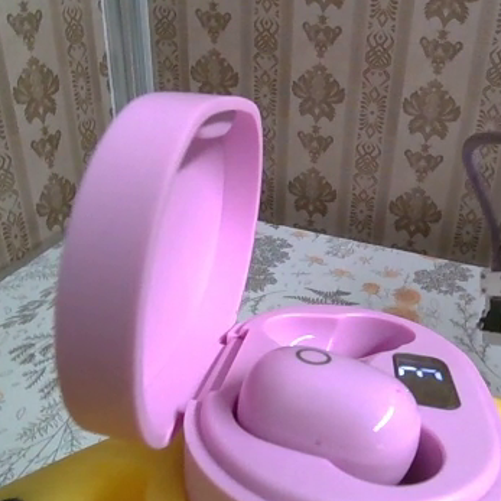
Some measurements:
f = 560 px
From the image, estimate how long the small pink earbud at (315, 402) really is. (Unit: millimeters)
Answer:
22mm
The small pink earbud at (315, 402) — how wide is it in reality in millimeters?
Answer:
13mm
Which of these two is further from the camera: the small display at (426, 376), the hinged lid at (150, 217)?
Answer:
the small display
